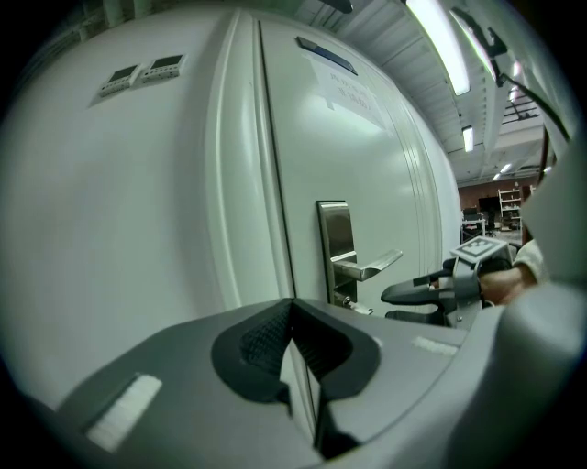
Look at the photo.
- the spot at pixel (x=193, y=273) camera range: 149 mm
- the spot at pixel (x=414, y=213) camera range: 416 mm
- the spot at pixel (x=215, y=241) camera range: 147 mm
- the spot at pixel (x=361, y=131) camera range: 299 mm
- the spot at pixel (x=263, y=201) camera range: 186 mm
